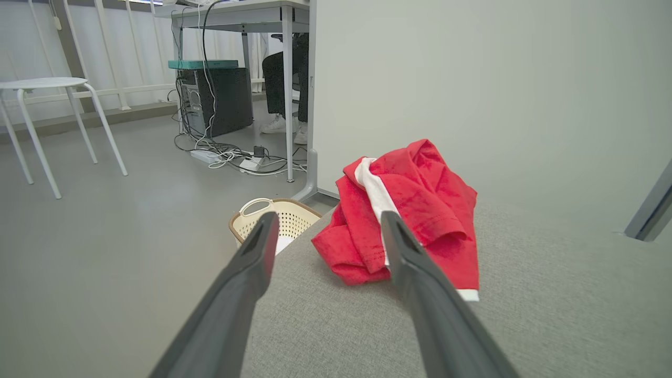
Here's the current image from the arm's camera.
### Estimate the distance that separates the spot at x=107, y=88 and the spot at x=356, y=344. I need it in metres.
2.74 meters

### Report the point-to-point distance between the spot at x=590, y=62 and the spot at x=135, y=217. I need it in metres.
1.78 meters

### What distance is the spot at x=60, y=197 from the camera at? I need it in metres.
1.36 meters

